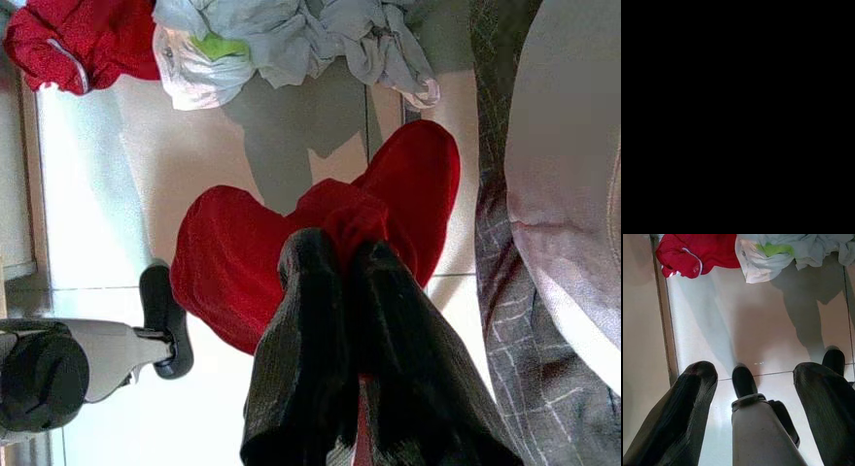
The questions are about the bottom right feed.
How far back from the lens is the red garment near column 693, row 253?
[1] 26.7 cm
[2] 37.4 cm
[3] 52.5 cm
[3]
Work out how far the spot at column 743, row 373 is from the camera's viewpoint.
[1] 12.8 cm
[2] 61.6 cm
[3] 21.6 cm
[4] 36.5 cm
[2]
How far does the red garment near column 693, row 253 sit from the spot at column 829, row 407?
[1] 104.8 cm
[2] 55.8 cm
[2]
distance camera the spot at column 664, row 356
[1] 17.6 cm
[2] 31.8 cm
[3] 57.5 cm
[3]
